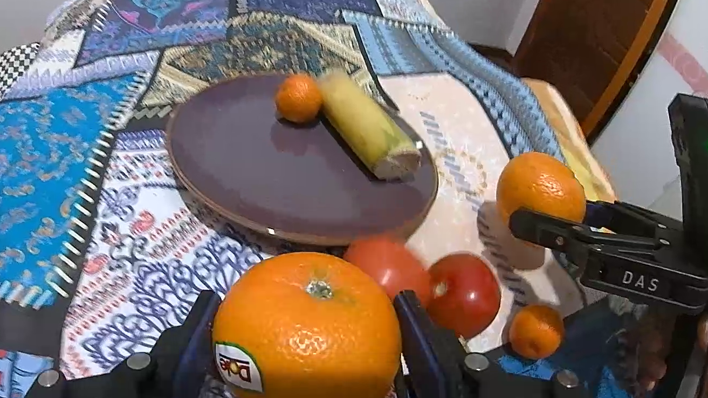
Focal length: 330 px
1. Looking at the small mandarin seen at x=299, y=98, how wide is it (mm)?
Roughly 37 millimetres.
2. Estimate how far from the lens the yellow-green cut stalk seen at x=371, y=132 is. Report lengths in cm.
Roughly 22.2 centimetres.
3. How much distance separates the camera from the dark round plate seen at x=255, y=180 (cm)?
Roughly 21.0 centimetres.
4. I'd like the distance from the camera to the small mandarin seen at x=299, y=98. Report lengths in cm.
Roughly 24.2 centimetres.
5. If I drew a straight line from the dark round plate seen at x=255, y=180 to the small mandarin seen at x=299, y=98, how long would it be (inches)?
Roughly 3.1 inches.
